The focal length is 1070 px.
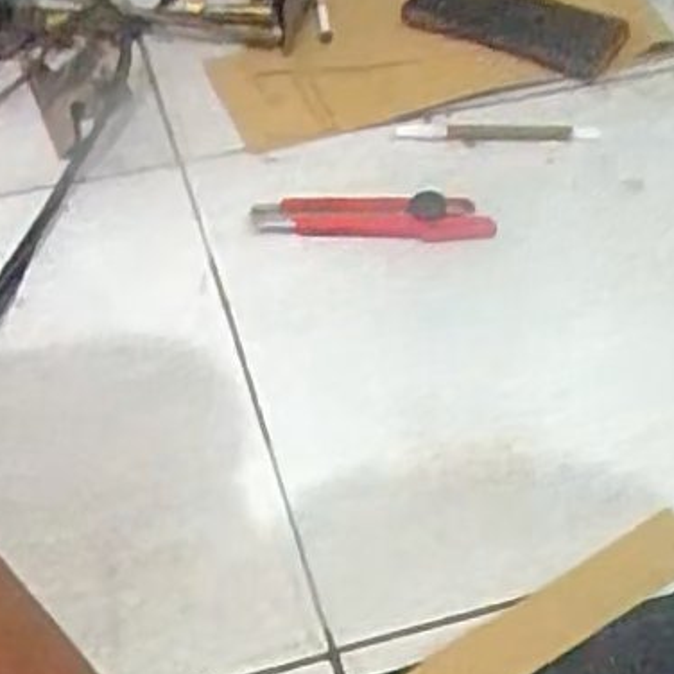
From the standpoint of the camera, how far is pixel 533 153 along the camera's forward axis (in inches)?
28.72

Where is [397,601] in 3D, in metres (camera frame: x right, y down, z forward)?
(0.027, 0.121, 0.485)

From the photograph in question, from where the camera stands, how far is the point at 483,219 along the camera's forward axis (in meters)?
0.677

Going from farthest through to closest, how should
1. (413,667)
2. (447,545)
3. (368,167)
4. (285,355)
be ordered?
1. (368,167)
2. (285,355)
3. (447,545)
4. (413,667)

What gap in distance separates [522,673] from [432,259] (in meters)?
0.288

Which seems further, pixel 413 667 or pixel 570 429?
pixel 570 429

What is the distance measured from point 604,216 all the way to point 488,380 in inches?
6.44

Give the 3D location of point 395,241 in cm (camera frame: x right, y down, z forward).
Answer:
(3.7, -6.0, 67.3)

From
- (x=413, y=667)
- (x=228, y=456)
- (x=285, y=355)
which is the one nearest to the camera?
(x=413, y=667)

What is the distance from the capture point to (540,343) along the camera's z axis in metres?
0.596

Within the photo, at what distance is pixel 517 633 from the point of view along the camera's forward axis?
46.7cm

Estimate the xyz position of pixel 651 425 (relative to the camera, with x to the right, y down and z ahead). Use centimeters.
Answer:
(16.7, 4.7, 56.3)

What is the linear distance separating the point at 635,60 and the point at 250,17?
0.311 metres

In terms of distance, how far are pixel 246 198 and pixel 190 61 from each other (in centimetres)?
20.6

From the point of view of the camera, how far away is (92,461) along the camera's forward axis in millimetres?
564

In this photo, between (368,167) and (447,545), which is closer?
(447,545)

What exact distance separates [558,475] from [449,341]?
0.106 m

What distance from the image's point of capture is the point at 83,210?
71.4 centimetres

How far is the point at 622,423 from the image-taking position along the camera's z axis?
0.563 metres

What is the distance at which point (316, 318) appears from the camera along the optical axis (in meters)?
0.640

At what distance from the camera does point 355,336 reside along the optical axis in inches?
24.53

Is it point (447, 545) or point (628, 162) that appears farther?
point (628, 162)

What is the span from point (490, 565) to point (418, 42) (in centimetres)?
47.3
